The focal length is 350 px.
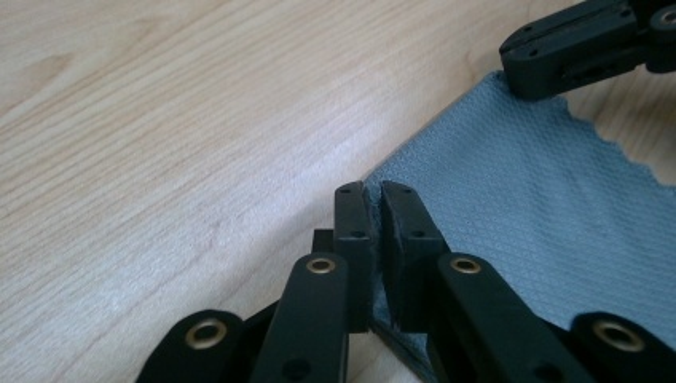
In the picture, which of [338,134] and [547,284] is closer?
[547,284]

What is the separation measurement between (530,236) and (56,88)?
0.555ft

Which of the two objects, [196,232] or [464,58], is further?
[464,58]

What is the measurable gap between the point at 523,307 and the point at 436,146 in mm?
67

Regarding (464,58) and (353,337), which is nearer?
(353,337)

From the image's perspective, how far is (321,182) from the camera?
12.1 cm

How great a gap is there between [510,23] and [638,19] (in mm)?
68

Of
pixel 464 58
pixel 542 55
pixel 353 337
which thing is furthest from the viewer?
pixel 464 58

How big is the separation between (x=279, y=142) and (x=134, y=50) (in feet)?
0.232

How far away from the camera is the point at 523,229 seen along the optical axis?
0.106 metres

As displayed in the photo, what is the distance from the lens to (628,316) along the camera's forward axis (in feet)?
0.319

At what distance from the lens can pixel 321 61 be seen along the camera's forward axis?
0.475 feet

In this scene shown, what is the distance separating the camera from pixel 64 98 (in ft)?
0.402

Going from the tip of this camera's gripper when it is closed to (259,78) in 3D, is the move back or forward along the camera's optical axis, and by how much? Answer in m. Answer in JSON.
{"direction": "forward", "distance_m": 0.024}

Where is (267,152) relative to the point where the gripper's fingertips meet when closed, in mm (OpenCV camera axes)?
(-35, -22, 10)

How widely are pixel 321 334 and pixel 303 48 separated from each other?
0.126m

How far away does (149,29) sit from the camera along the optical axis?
0.141 m

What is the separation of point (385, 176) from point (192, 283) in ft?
0.216

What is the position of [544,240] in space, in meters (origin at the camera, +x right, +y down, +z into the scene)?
(0.063, 0.015, 0.105)

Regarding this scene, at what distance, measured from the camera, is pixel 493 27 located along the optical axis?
0.552 feet

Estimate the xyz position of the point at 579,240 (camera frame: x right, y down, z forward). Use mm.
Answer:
(76, 15, 109)

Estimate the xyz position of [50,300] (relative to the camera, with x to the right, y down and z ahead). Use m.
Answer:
(-0.080, 0.030, 0.095)

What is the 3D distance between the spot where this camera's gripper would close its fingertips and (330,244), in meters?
0.033

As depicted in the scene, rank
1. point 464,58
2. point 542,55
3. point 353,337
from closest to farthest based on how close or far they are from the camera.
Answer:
point 353,337, point 542,55, point 464,58

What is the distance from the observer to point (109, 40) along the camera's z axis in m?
0.136

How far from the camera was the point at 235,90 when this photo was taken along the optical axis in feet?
0.437

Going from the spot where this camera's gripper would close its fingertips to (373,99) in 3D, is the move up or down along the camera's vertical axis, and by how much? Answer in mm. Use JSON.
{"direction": "up", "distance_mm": 45}
